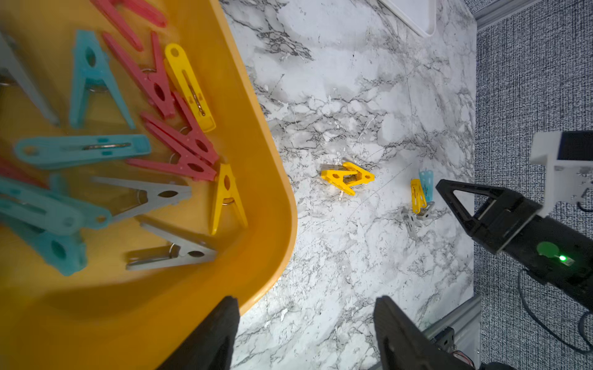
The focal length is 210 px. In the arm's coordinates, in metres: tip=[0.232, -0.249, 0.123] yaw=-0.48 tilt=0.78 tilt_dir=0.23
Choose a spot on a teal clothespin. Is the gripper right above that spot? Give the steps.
Teal clothespin: at (60, 152)
Where the gripper would land: (237, 258)
Error right in the image ~ -0.095 m
Error up in the image ~ 0.070 m
Image right, in the arm's axes = (cos(yaw), sin(yaw)) = (cos(-0.48), sin(-0.48)) = (0.887, -0.462)
Image up, in the arm's axes = (-sin(yaw), cos(yaw)) = (0.462, 0.887)
Move = error right * image right + error up * image up = -0.095 * (0.887, -0.462) + 0.070 * (0.462, 0.887) = (-0.052, 0.106) m
Target = tip + move = (0.232, -0.249) + (-0.052, 0.106) = (0.180, -0.143) m
Length of the move = sqrt((-0.052)**2 + 0.106**2) = 0.118 m
Lined up (within 0.02 m)? 0.118 >= 0.02, so no
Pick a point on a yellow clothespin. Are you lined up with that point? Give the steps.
Yellow clothespin: at (184, 80)
Where the gripper would land: (237, 258)
Error right in the image ~ -0.037 m
Error up in the image ~ 0.121 m
Image right, in the arm's axes = (cos(yaw), sin(yaw)) = (cos(-0.48), sin(-0.48)) = (0.887, -0.462)
Image up, in the arm's axes = (-sin(yaw), cos(yaw)) = (0.462, 0.887)
Move = error right * image right + error up * image up = -0.037 * (0.887, -0.462) + 0.121 * (0.462, 0.887) = (0.023, 0.124) m
Target = tip + move = (0.232, -0.249) + (0.023, 0.124) = (0.255, -0.125) m
Length of the move = sqrt(0.023**2 + 0.124**2) = 0.126 m
Lined up (within 0.02 m)? 0.126 >= 0.02, so no
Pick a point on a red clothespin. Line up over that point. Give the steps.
Red clothespin: at (153, 18)
Where the gripper would land: (237, 258)
Error right in the image ~ -0.054 m
Error up in the image ~ 0.161 m
Image right, in the arm's axes = (cos(yaw), sin(yaw)) = (cos(-0.48), sin(-0.48)) = (0.887, -0.462)
Image up, in the arm's axes = (-sin(yaw), cos(yaw)) = (0.462, 0.887)
Move = error right * image right + error up * image up = -0.054 * (0.887, -0.462) + 0.161 * (0.462, 0.887) = (0.026, 0.168) m
Target = tip + move = (0.232, -0.249) + (0.026, 0.168) = (0.258, -0.081) m
Length of the move = sqrt(0.026**2 + 0.168**2) = 0.170 m
Lined up before the move (within 0.02 m)? 0.170 >= 0.02, so no
